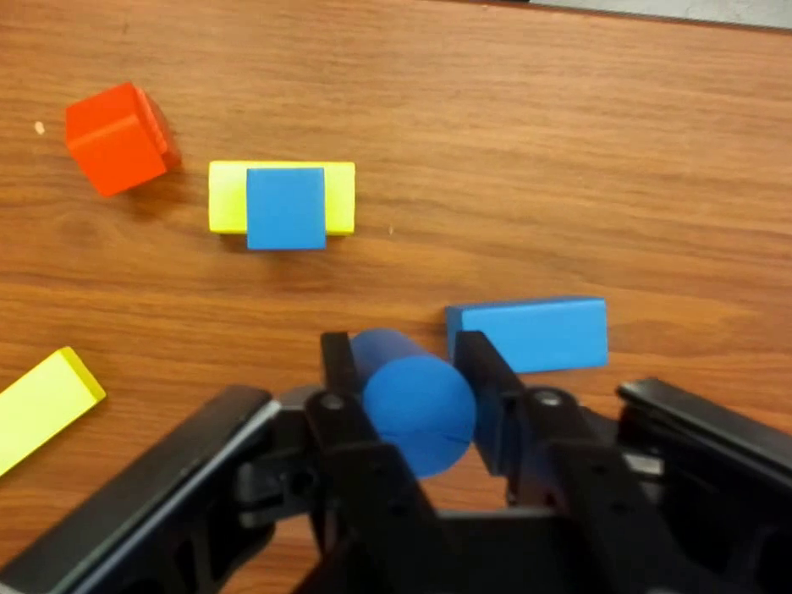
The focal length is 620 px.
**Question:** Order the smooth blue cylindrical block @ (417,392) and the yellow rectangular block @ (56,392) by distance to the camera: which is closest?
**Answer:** The smooth blue cylindrical block.

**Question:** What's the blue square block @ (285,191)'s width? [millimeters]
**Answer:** 30 mm.

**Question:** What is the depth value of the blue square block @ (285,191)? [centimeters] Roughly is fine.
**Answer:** 24 cm.

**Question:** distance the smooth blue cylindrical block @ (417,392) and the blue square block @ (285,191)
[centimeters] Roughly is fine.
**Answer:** 11 cm.

